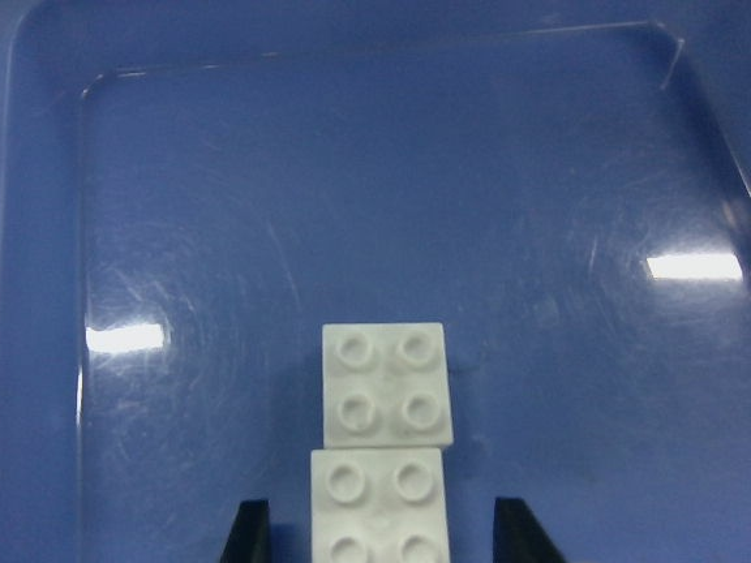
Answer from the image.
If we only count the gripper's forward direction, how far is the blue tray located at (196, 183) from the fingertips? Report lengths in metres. around 0.049 metres
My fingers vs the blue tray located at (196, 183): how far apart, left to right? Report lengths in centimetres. left 5.8 centimetres
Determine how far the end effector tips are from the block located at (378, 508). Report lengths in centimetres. around 1.9 centimetres
